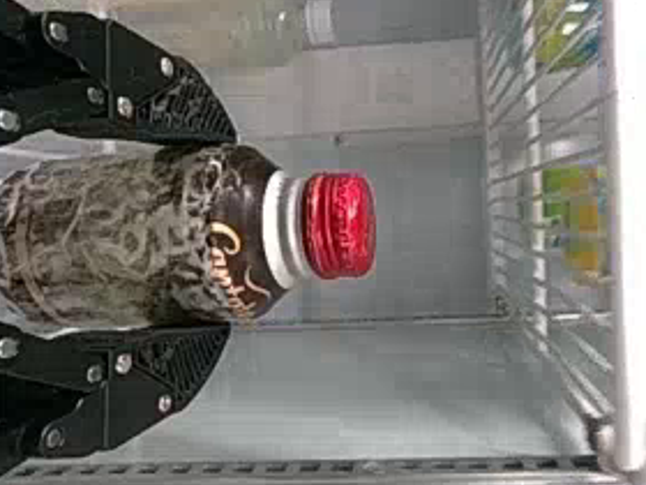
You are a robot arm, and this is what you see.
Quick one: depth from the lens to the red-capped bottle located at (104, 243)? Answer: Somewhere near 0.184m.
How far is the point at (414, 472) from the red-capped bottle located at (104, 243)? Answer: Somewhere around 0.148m.
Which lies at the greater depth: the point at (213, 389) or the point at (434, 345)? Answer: It would be the point at (434, 345).
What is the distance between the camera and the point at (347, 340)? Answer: About 0.434m from the camera.
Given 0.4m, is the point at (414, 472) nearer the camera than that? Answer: Yep.
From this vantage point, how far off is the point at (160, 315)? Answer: I'd estimate 0.189m.
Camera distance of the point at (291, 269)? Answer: Estimated at 0.188m.
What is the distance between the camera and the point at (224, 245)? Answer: The point at (224, 245) sits about 0.174m away.
